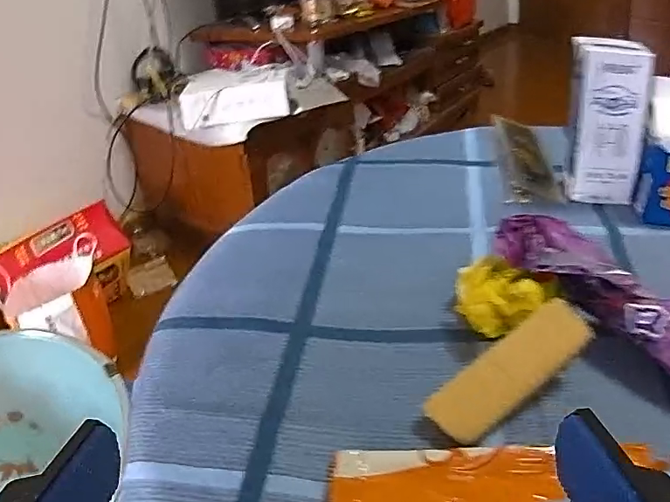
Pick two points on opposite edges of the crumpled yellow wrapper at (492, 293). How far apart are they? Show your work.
True span ≈ 4.2 cm
Edge pixels: (462, 319), (521, 271)
Span in the image = √((521 - 462)² + (319 - 271)²) = 76 px
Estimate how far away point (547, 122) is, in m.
2.187
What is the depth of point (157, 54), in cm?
142.6
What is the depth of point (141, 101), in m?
1.371
